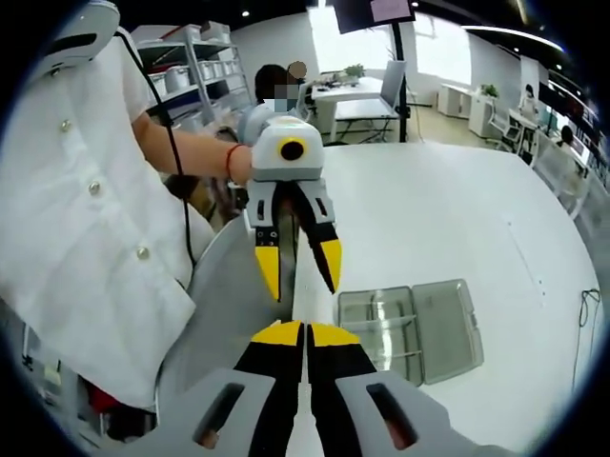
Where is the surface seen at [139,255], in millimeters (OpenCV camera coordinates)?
(-158, 22, 143)

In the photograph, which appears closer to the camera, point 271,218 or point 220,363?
point 271,218

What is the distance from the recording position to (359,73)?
2266mm

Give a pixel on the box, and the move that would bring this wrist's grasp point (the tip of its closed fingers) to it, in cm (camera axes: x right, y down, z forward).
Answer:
(413, 328), offset (15.6, 8.1, 11.9)

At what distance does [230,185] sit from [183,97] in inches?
72.81

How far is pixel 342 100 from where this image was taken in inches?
69.23

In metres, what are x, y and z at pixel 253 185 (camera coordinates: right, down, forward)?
(-0.057, -0.052, 0.208)

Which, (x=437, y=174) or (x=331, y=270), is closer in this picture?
(x=331, y=270)

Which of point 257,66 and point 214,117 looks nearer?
point 214,117

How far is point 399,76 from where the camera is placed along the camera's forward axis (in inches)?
21.77

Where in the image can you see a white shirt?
(86, 220)

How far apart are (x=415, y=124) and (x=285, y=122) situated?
3647 mm

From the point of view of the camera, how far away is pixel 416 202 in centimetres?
45.8

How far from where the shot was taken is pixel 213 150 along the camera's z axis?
26.5cm

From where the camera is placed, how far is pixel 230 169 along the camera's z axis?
0.871 ft

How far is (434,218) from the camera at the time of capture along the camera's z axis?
411mm

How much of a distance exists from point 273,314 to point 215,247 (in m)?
0.156

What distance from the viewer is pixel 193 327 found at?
0.693 ft

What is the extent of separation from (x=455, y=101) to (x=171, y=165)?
5031 millimetres
